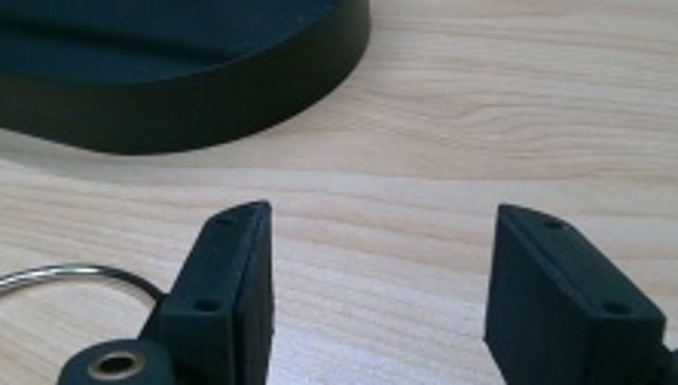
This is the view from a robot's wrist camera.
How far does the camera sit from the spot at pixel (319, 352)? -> 16.7 cm
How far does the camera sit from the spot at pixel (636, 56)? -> 25.0 cm
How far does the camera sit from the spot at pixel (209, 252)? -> 9.0 cm
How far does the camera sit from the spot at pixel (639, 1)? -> 27.7 cm
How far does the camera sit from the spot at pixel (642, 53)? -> 25.1 cm
